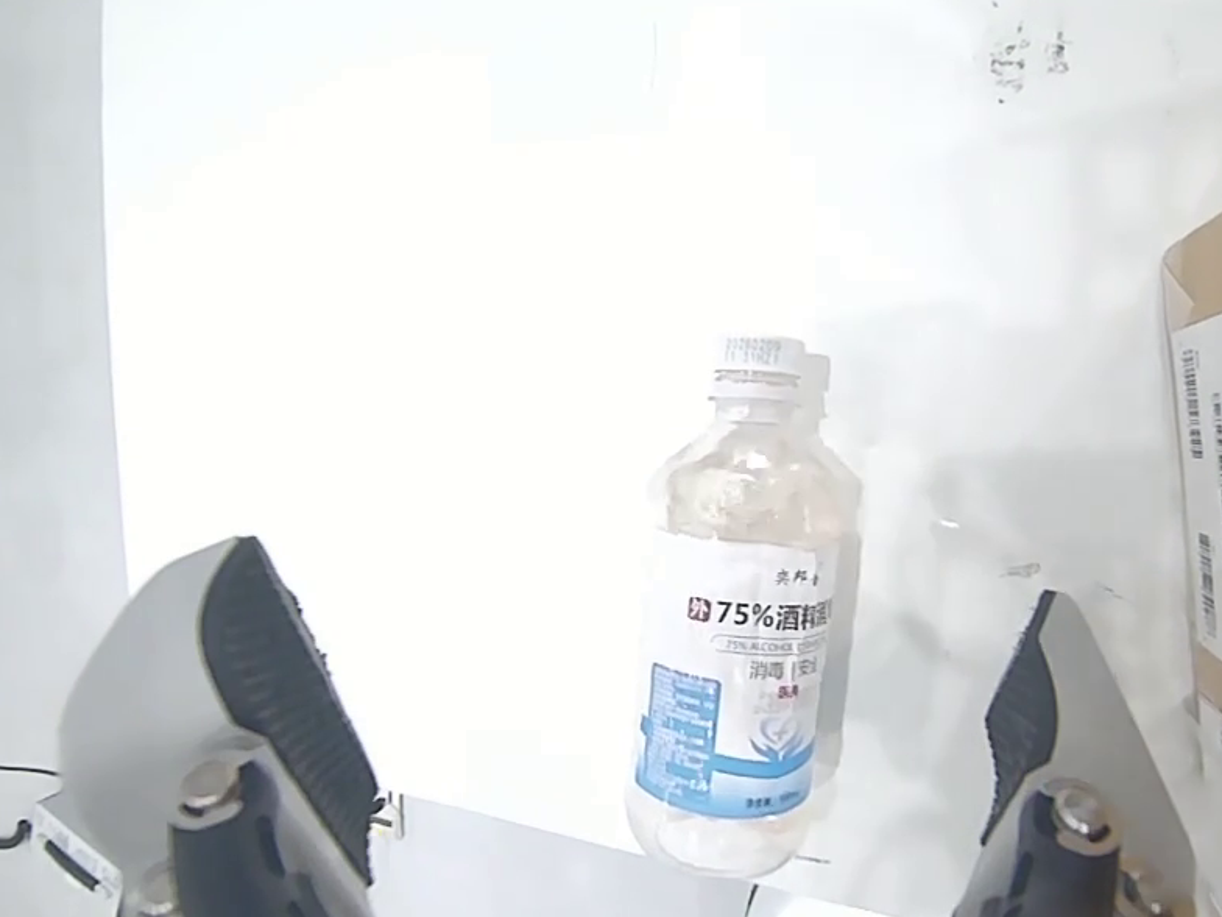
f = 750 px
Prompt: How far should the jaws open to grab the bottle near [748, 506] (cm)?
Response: 6.1

